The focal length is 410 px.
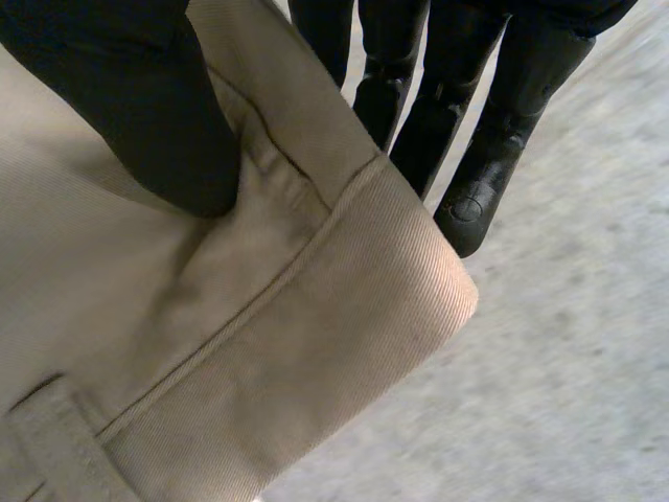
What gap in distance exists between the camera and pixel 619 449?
407 millimetres

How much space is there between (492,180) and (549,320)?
1.351 ft

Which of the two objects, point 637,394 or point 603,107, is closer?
point 637,394

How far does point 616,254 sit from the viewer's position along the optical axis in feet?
1.509

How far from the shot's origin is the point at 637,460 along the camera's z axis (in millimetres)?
401

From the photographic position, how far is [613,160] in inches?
19.34

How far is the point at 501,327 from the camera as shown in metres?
0.468

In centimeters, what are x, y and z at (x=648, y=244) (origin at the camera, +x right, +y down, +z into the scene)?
(35.4, -0.4, 45.4)

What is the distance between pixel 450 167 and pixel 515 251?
0.137 metres

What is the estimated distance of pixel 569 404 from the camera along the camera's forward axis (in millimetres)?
429

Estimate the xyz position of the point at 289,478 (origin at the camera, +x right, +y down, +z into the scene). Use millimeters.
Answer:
(-49, 271, 480)

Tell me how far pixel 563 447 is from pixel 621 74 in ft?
1.500

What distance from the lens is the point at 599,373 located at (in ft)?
1.412

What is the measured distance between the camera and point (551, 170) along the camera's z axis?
0.506 metres

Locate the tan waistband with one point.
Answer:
(315, 315)

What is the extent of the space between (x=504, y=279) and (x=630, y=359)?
147 millimetres
